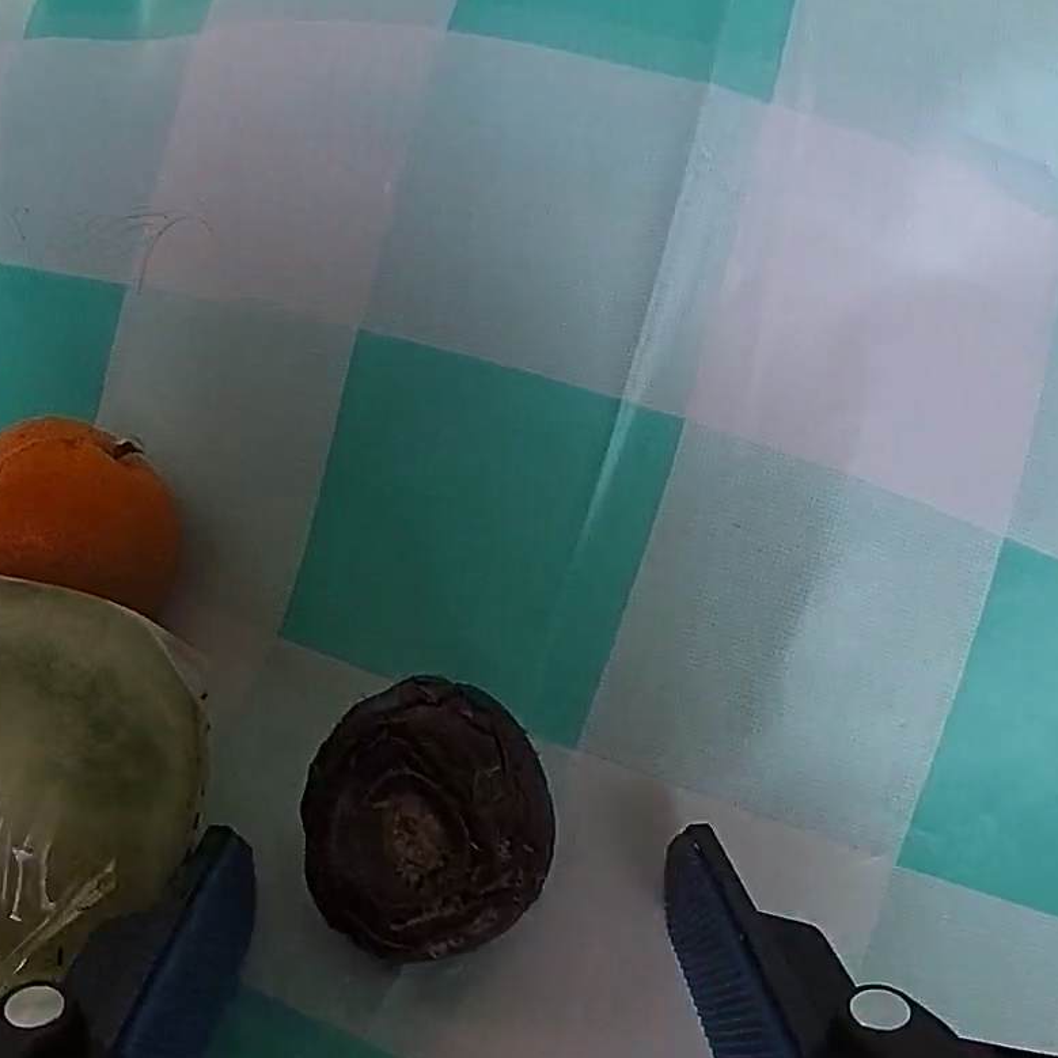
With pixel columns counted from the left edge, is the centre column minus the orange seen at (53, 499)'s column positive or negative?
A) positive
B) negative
A) positive
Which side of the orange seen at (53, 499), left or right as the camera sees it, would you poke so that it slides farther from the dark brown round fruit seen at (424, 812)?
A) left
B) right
B) right
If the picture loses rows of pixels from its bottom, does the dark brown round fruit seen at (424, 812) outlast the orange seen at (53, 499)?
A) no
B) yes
A) no
